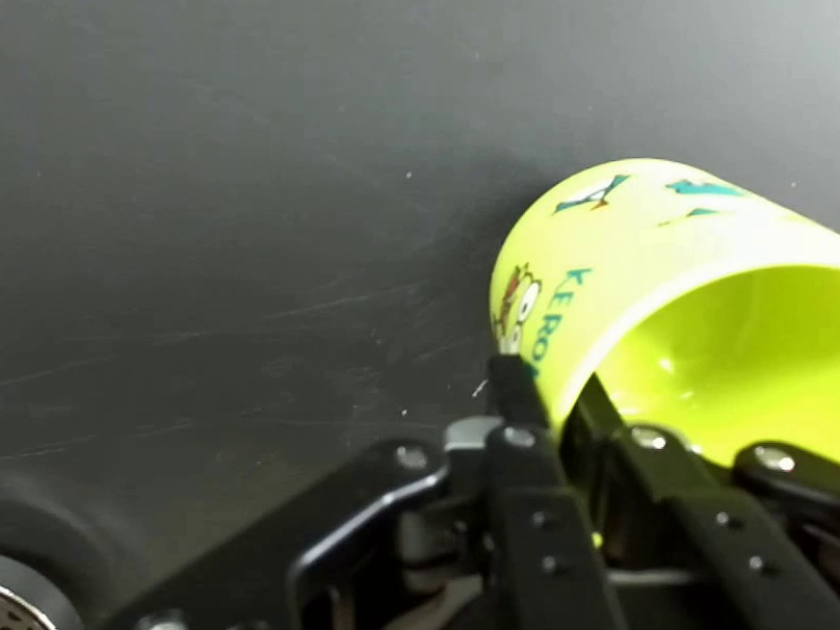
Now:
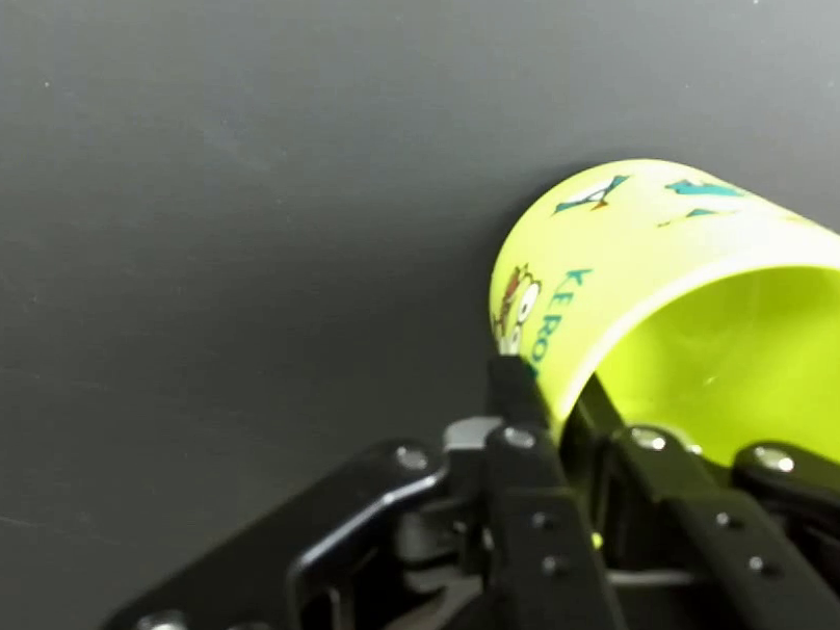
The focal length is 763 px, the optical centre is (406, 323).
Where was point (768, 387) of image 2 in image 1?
moved
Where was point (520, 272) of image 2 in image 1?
moved
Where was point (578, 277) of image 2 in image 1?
moved
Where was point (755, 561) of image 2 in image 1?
on the gripper
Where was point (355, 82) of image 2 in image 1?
out of view
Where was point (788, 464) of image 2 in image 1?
on the gripper
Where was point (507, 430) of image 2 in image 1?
on the gripper
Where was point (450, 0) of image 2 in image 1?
out of view
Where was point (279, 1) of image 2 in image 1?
out of view
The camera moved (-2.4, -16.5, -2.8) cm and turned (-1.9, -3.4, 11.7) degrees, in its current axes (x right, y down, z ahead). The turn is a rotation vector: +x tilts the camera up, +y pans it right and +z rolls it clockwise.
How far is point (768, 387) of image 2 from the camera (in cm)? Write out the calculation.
Match in image 1: it moved, so can't triangulate
Depth: about 20.5 cm
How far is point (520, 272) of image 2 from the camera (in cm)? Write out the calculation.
Match in image 1: it moved, so can't triangulate
Depth: about 20.0 cm
